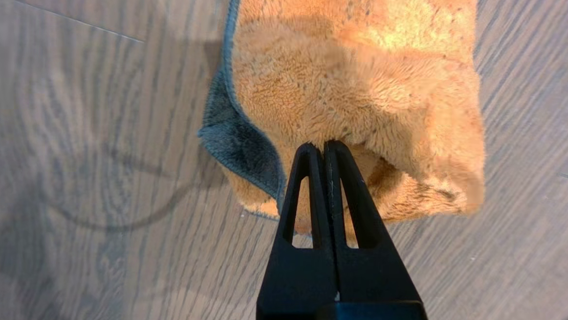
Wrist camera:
Please identify which of the spot at pixel <78, 287> and the spot at pixel <498, 104> is nearest the camera.
Going with the spot at pixel <498, 104>.

Work out how far the spot at pixel <119, 266> is from the camera's viewpoint. Give it in centimetres.
That's 24.2 cm.

what is distance of the spot at pixel <128, 300> to the camera
Give it in centimetres.
It's roughly 25.9 cm from the lens.

